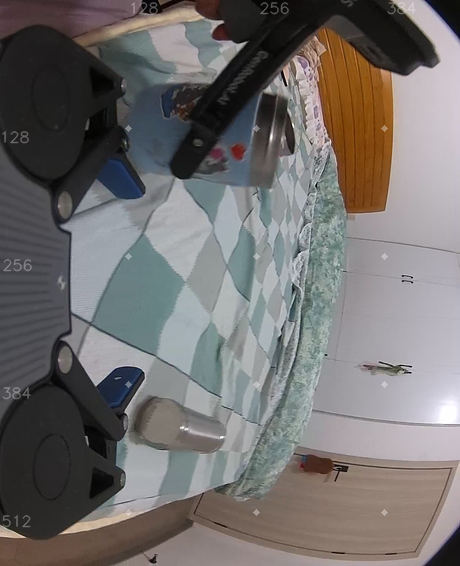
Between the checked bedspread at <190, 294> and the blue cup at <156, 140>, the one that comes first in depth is the blue cup.
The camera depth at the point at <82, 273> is 8 in.
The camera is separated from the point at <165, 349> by 12 in.
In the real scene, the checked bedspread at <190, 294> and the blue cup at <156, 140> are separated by 9 in, point to point.
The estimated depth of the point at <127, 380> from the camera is 5 in.
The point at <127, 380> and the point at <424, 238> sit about 116 in from each other.
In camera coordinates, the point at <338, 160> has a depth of 65 in.
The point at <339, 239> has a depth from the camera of 51 in.
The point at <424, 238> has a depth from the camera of 76 in.
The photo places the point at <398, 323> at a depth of 71 in.
